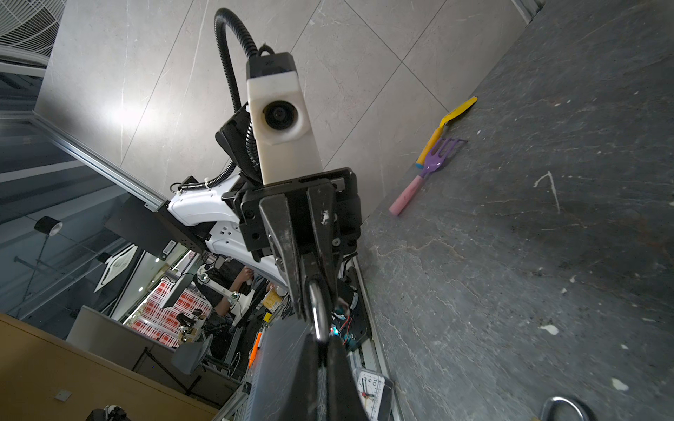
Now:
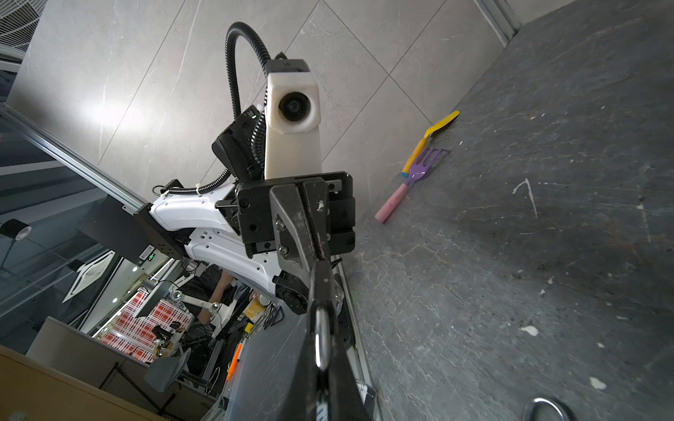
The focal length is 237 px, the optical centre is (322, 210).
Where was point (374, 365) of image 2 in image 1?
[391, 357]
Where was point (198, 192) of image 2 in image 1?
moved
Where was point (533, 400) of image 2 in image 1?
[551, 398]
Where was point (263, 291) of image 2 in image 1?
[280, 283]
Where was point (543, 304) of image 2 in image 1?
[565, 303]
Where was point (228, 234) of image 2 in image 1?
hidden
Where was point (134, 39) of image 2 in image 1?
[148, 41]
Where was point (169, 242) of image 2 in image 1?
[190, 237]
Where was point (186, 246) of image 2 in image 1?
[207, 242]
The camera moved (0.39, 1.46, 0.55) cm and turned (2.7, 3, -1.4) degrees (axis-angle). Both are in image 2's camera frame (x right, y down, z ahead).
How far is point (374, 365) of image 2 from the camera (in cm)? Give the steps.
Match in image 1: (391, 357)
Lens distortion: small, but non-square pixels can throw off triangulation
Estimated depth ≈ 34.6 cm
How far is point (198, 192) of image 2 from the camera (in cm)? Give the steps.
Match in image 1: it moved, so can't triangulate
Estimated depth ≈ 39.3 cm
